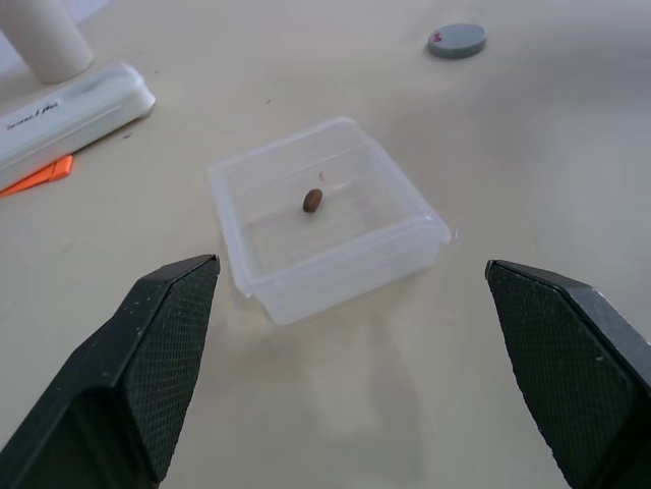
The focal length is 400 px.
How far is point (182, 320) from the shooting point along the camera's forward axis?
0.077 metres

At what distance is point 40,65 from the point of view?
0.496 metres

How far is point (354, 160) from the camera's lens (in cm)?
28.4

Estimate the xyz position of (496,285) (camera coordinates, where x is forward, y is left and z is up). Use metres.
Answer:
(0.100, -0.043, -0.010)

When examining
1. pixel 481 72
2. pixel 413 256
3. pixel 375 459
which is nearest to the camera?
pixel 375 459

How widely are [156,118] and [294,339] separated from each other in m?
0.310

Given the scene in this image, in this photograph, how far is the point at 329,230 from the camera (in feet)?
0.805

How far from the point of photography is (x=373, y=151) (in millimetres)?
281

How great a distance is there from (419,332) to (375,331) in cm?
2.1

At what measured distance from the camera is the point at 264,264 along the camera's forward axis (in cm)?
23.5

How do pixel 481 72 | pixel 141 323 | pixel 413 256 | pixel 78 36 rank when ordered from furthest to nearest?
1. pixel 78 36
2. pixel 481 72
3. pixel 413 256
4. pixel 141 323

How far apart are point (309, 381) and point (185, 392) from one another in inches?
4.45

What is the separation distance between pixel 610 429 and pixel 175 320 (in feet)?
0.242

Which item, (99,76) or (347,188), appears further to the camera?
(99,76)

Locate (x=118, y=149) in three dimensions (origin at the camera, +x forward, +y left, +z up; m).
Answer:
(0.381, 0.197, 0.092)

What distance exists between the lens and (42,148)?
0.364 meters

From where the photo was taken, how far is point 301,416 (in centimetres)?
17.3

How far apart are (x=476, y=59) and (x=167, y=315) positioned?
352 mm

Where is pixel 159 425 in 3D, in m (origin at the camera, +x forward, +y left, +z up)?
(0.066, 0.028, -0.030)

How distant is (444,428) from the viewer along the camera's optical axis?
6.14 inches

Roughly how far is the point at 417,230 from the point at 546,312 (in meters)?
0.134

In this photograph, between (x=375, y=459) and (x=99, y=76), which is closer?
(x=375, y=459)
